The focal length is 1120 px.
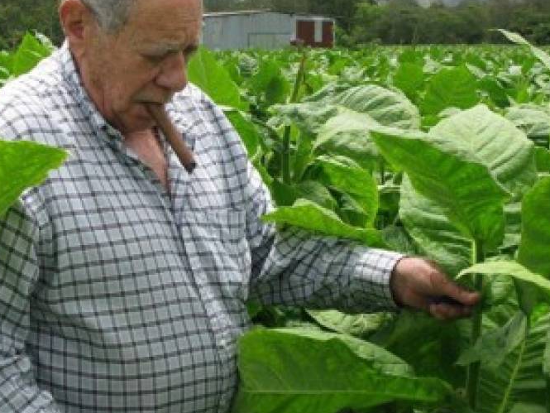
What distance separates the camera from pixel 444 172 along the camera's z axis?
1739 millimetres

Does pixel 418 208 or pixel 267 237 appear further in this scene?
pixel 267 237

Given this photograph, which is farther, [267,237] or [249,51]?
[249,51]

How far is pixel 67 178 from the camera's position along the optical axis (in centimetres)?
214

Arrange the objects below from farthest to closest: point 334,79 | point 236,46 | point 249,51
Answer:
1. point 236,46
2. point 249,51
3. point 334,79

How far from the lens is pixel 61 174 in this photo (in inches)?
84.1

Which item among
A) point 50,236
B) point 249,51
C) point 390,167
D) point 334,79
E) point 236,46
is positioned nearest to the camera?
point 50,236

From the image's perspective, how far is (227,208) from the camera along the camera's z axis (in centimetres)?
245

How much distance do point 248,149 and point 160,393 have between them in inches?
43.0

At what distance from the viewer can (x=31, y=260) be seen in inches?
78.2

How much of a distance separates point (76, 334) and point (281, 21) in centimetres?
6119

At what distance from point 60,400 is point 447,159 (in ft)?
2.99

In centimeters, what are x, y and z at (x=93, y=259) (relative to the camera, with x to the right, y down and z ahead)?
(-34, 10, 211)

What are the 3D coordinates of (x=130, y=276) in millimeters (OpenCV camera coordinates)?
(-278, 135, 2149)

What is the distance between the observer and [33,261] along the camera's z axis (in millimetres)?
1993

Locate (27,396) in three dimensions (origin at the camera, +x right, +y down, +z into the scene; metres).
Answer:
(-0.43, 0.33, 1.93)

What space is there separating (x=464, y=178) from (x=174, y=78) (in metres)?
0.77

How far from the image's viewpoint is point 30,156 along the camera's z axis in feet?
4.83

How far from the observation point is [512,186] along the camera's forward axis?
1975 millimetres

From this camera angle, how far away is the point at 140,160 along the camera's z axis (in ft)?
7.53

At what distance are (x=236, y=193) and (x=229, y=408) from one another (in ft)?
1.65

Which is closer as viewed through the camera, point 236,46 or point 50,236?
point 50,236

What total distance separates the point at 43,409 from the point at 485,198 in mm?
829
